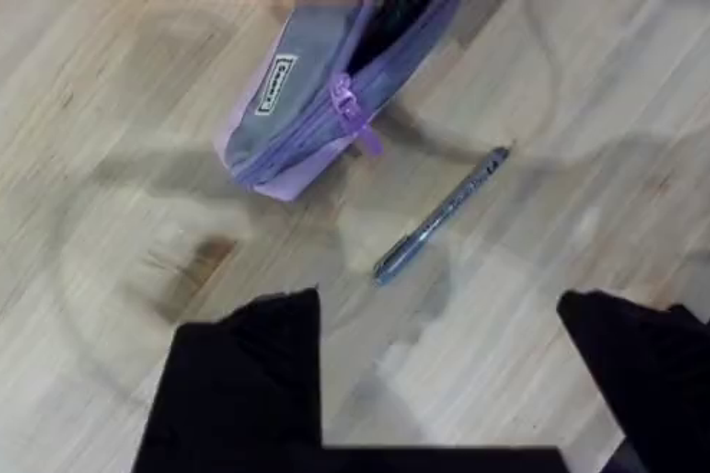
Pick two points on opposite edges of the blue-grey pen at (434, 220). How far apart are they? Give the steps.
Actual span: about 14.2 cm
Edges: (375, 280), (506, 148)
Apparent span = sqrt((506 - 375)^2 + (280 - 148)^2) = 186 px
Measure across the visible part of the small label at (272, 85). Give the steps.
Actual span: about 3.9 cm
Edges: (260, 114), (287, 55)
Apparent span = sqrt((287 - 260)^2 + (114 - 55)^2) = 65 px
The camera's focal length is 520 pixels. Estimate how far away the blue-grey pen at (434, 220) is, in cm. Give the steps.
Distance from the camera = focal length * actual span / apparent span = 520 * 14.2 / 186 = 39.7 cm
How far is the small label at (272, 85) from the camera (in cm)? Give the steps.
Distance from the camera = focal length * actual span / apparent span = 520 * 3.9 / 65 = 31.2 cm
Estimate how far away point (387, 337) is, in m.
0.403
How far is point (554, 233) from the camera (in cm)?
42.2
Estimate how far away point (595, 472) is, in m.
0.445
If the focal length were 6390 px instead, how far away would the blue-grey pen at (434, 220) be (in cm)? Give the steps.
Distance from the camera = focal length * actual span / apparent span = 6390 * 14.2 / 186 = 487.8 cm
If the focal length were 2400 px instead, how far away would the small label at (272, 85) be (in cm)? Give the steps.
Distance from the camera = focal length * actual span / apparent span = 2400 * 3.9 / 65 = 144.0 cm
